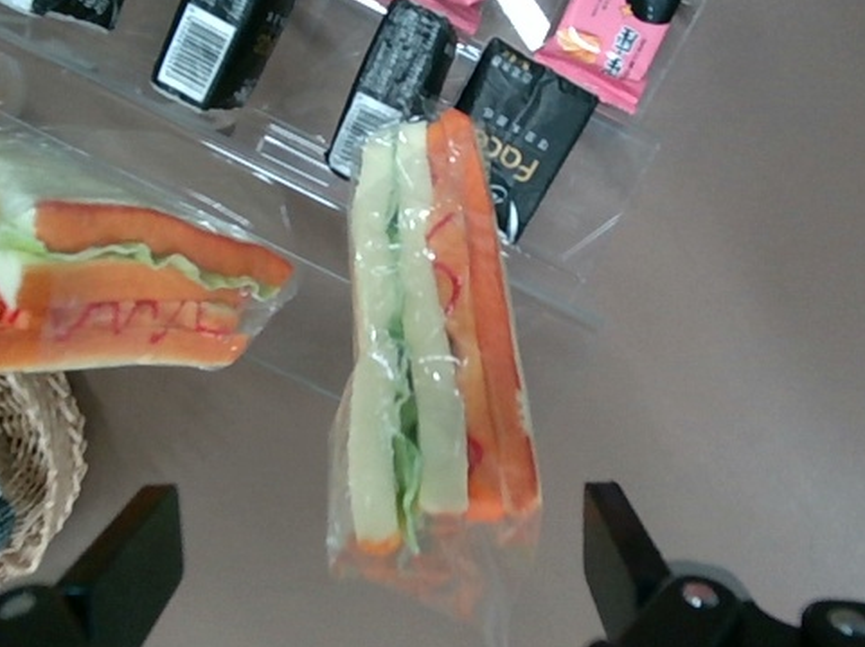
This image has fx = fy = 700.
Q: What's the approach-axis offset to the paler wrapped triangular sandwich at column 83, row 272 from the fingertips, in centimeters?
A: 3.1 centimeters
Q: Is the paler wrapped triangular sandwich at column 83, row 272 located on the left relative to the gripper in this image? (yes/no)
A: Yes
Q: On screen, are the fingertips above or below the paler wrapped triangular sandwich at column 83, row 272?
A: Below
